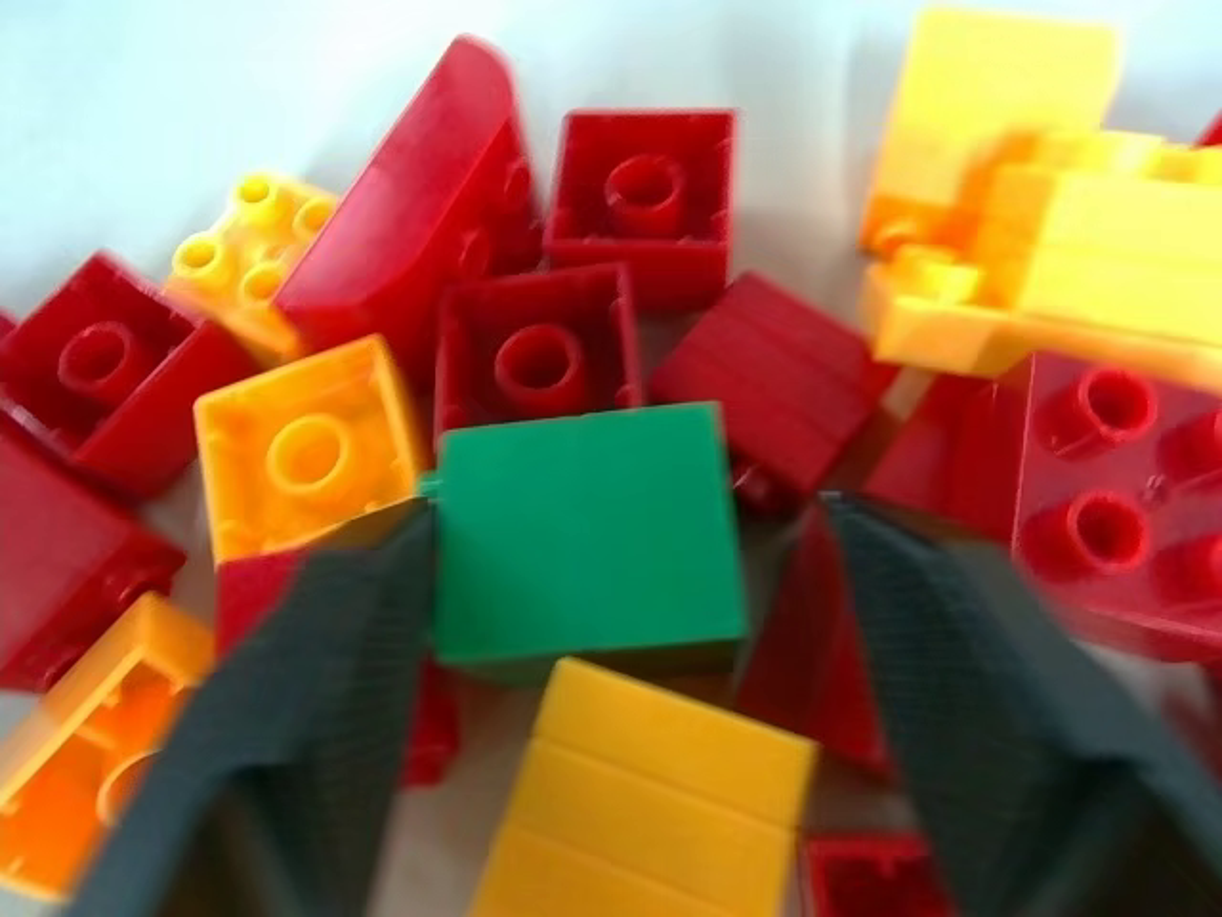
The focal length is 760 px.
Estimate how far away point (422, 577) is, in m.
0.089
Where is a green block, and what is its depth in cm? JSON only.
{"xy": [592, 535], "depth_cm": 9.4}
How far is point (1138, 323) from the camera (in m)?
0.096
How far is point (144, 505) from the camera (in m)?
0.124
